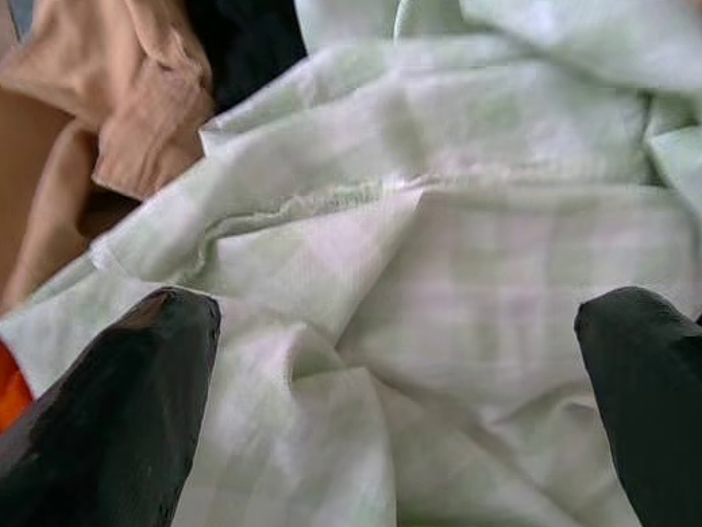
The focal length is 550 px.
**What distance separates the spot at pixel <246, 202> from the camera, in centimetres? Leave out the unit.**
15.7

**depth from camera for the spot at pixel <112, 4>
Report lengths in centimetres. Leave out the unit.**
17.8

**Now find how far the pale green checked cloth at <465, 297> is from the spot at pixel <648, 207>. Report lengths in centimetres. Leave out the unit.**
5.6

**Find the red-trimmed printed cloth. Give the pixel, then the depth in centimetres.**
not visible

